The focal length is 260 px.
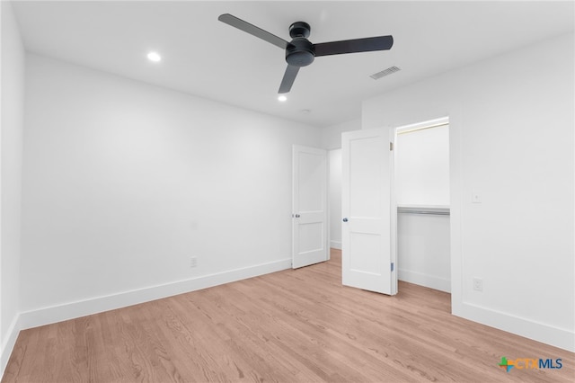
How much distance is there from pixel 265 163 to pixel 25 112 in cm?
293

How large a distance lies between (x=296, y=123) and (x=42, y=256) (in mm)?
4048

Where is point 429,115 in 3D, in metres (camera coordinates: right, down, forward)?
(1.70, -0.91, 3.15)

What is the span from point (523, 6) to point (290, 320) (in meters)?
3.30

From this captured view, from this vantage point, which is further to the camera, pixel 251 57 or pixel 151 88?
pixel 151 88

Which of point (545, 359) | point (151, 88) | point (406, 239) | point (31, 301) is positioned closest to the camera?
point (545, 359)

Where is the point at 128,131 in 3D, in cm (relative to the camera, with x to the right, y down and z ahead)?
(-191, -72, 317)

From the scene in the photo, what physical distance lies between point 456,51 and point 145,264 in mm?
4168

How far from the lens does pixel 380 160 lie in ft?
11.5

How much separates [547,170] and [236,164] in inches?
142

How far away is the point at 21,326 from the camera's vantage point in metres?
2.49

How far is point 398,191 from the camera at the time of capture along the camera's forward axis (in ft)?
13.8

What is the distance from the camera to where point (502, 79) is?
8.59 feet

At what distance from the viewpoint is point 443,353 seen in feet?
6.94

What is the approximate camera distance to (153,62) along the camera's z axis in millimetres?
2812

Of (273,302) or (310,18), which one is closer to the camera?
(310,18)

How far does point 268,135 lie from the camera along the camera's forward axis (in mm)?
4555

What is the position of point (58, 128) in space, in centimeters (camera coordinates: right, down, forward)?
(-239, -66, 275)

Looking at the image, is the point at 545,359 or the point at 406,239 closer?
the point at 545,359

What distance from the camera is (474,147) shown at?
2.77m

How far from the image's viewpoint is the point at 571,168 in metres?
2.23

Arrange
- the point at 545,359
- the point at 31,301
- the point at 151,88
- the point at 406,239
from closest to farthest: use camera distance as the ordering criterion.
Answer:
the point at 545,359 → the point at 31,301 → the point at 151,88 → the point at 406,239

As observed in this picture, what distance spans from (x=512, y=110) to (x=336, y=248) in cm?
454
